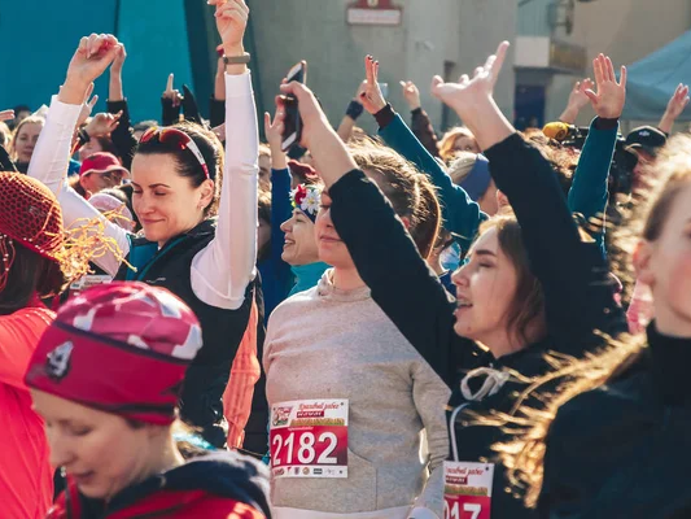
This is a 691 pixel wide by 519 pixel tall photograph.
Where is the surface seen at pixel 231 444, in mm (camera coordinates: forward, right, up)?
(4131, -357, -579)

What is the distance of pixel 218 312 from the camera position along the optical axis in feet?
12.6

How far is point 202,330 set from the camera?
12.4ft

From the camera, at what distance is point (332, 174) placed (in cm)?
302

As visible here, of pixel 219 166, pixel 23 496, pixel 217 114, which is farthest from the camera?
pixel 217 114

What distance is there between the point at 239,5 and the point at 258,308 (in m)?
1.12

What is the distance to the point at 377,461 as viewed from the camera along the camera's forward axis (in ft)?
11.1

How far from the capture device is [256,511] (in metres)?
2.17

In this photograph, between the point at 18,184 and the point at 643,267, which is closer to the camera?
the point at 643,267

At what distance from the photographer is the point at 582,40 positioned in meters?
31.1

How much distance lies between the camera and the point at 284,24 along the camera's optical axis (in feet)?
57.8

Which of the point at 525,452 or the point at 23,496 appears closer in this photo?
the point at 525,452

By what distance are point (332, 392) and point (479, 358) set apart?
0.46 meters

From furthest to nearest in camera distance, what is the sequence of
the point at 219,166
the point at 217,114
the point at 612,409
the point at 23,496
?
the point at 217,114 → the point at 219,166 → the point at 23,496 → the point at 612,409

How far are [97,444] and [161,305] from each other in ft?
0.82

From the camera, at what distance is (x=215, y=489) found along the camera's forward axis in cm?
213

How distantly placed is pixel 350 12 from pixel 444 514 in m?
14.7

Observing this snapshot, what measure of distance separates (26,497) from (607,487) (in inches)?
69.2

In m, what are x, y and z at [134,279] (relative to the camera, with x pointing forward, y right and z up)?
(4.03, -0.65, -0.06)

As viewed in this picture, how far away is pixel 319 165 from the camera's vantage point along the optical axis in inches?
120

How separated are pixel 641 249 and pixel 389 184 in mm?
1438

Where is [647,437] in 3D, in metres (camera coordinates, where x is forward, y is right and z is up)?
(2.12, 0.48, -0.29)

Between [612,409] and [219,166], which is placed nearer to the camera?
[612,409]
